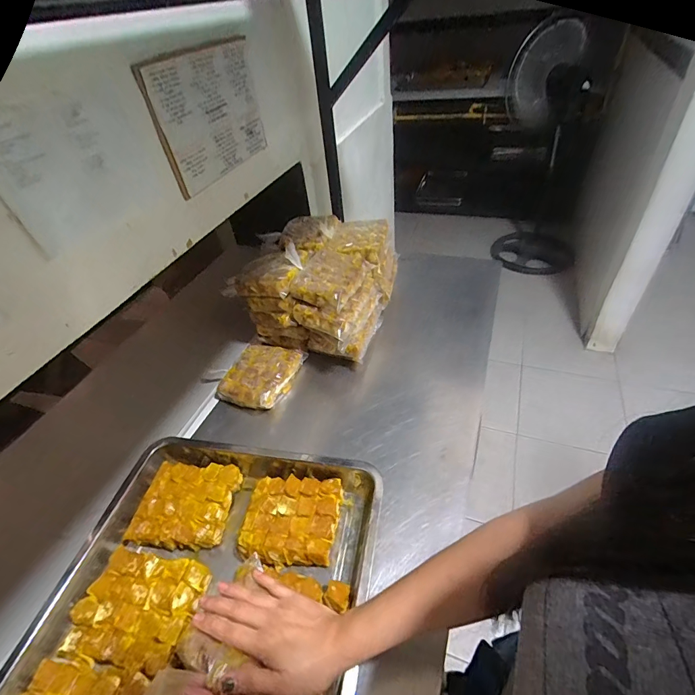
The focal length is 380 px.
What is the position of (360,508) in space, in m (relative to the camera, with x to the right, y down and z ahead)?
(0.019, 0.235, 0.563)

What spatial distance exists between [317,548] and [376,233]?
0.620 metres

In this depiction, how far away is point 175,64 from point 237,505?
0.674m

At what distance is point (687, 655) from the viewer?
150 mm

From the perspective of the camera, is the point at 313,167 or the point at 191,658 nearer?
the point at 191,658

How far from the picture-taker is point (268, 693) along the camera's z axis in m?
0.348

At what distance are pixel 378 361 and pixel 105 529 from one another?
52.6 cm

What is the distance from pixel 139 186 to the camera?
560 millimetres

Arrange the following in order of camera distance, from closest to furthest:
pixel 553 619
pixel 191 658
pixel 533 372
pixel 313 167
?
1. pixel 553 619
2. pixel 191 658
3. pixel 313 167
4. pixel 533 372

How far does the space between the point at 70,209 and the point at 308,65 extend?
0.660m

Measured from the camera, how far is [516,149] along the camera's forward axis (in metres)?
2.234

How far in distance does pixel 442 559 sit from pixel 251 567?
0.773 feet

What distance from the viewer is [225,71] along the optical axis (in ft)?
2.222

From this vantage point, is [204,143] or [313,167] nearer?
[204,143]

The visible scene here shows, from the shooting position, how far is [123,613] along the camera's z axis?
464mm

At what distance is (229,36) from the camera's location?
2.185 ft

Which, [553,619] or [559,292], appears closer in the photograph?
[553,619]

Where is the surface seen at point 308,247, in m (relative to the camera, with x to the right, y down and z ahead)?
(-0.083, -0.214, 0.822)

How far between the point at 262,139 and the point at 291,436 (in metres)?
0.606

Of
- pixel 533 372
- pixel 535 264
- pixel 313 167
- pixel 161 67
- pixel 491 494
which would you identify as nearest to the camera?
pixel 161 67

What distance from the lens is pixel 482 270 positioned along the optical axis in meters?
1.030

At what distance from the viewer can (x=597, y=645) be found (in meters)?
0.176

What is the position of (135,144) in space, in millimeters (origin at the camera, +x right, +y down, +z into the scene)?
(-298, -287, 543)
